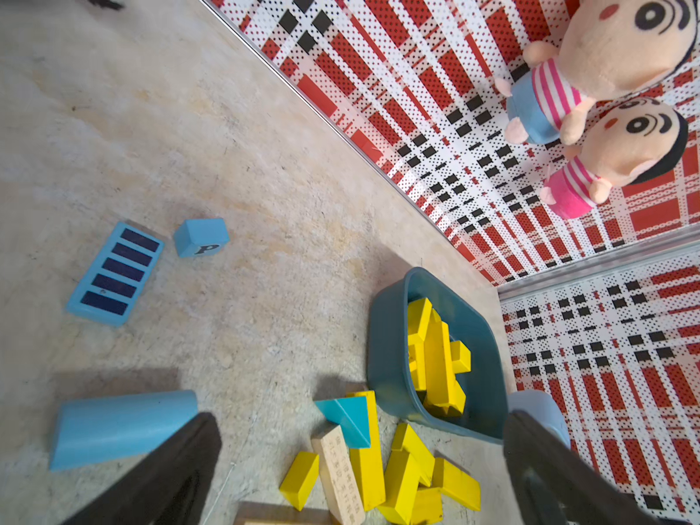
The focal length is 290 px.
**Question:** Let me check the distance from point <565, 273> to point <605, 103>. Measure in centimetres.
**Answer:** 42.7 cm.

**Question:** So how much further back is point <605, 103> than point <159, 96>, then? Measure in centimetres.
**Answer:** 16.3 cm.

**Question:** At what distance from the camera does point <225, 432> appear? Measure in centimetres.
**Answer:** 21.5 cm.

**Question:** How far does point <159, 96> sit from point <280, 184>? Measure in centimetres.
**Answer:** 12.6 cm.

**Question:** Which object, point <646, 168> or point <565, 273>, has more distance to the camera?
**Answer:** Point <565, 273>.

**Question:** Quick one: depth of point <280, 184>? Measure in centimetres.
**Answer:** 33.3 cm.

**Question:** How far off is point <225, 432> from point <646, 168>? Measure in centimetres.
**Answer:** 54.6 cm.

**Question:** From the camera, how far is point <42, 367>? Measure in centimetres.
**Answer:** 16.3 cm.

